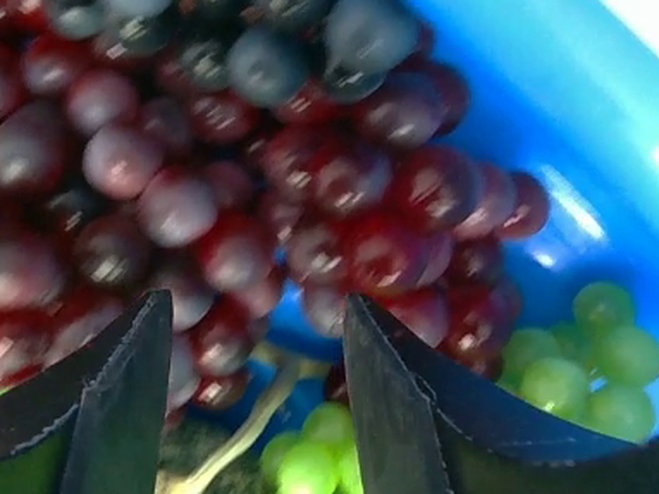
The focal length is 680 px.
I'd like the distance from the camera to the dark purple grapes located at column 155, row 143. (Unit: meters) A rough figure will do.
Answer: 0.18 m
Along the viewing direction, how far away is point column 226, row 11? (Unit: meters) A rough figure will do.
Answer: 0.15 m
From the camera, how far is point column 375, row 408? (Unit: meters) A rough figure will do.
Answer: 0.11 m
Work out how much farther point column 200, row 222 lies from the camera than point column 558, row 427 does. (Unit: meters) A rough figure will do.
Answer: 0.09 m
i need the depth for point column 477, row 343
(Unit: meters) A rough figure will do.
Answer: 0.20 m
How far away from the viewer does point column 582, row 271 sit? (Unit: meters) A rough figure will do.
Answer: 0.22 m
Along the viewing direction, how far away is point column 474, row 283? (Unit: meters) A rough figure will do.
Answer: 0.20 m
